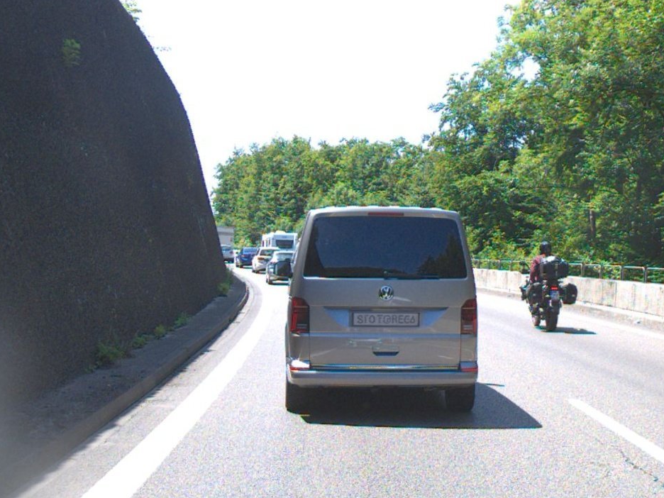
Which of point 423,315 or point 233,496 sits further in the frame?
point 423,315

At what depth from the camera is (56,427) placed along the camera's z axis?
9.38 m

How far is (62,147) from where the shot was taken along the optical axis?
14.7 meters

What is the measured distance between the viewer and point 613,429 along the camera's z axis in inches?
404

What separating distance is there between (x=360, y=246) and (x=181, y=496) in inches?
140

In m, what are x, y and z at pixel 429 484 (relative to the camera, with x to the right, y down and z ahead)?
(0.66, 1.51, 7.68)

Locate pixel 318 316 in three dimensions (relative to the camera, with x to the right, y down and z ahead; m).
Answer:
(-0.12, 0.57, 10.28)

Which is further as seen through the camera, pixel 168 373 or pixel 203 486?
pixel 168 373

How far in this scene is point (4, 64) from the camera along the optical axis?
12.9 metres

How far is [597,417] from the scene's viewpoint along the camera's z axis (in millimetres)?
11185

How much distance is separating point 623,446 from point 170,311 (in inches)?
488

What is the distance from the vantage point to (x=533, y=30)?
52.5m

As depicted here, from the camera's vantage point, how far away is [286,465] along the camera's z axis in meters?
8.41

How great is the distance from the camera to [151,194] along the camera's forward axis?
72.4 feet

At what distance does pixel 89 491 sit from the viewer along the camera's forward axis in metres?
7.44

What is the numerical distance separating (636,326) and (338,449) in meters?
16.9

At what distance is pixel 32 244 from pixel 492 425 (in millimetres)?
5146

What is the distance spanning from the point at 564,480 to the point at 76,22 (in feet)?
41.5

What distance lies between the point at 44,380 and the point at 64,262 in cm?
242

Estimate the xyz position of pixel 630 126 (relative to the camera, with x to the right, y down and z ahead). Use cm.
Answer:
(1255, -492, 4764)

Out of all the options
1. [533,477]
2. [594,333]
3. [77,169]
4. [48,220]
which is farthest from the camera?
[594,333]

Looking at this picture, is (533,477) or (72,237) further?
(72,237)

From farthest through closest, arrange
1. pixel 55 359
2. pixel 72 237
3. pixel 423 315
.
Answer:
pixel 72 237 → pixel 55 359 → pixel 423 315
